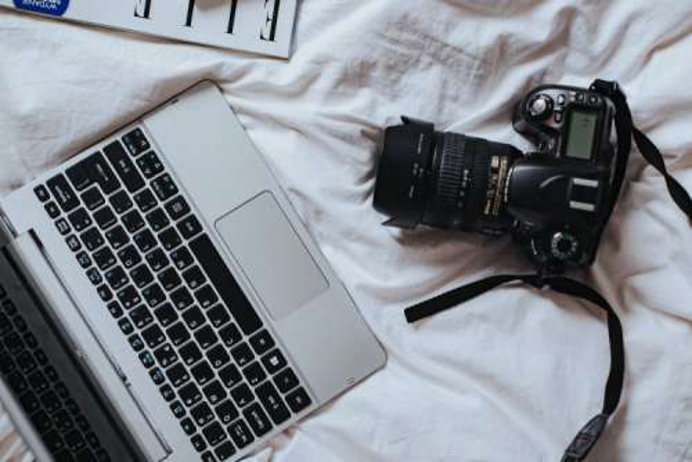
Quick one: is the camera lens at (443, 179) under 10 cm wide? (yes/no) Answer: yes
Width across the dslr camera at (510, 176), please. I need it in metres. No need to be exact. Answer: It's about 0.12 m across.
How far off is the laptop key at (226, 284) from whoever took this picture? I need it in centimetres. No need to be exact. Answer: Roughly 94 cm.
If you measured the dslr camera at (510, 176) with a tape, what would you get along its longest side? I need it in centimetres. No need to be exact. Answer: It's about 18 cm long.
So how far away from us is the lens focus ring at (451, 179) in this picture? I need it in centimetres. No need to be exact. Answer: Roughly 91 cm from the viewpoint.
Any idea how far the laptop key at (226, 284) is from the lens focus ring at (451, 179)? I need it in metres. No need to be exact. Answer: 0.19 m
